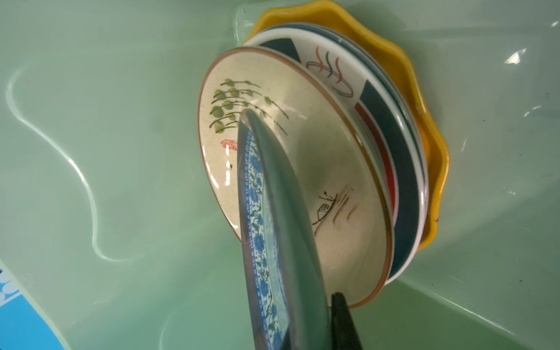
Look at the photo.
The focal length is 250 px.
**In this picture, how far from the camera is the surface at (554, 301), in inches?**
approximately 4.9 inches

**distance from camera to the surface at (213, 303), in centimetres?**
approximately 20.6 centimetres

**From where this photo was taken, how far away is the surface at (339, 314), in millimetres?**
approximately 79 millimetres

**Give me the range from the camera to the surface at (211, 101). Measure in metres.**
approximately 0.183 metres

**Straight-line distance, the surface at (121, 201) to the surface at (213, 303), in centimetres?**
approximately 10.7 centimetres

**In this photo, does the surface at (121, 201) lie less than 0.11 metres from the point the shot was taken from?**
no

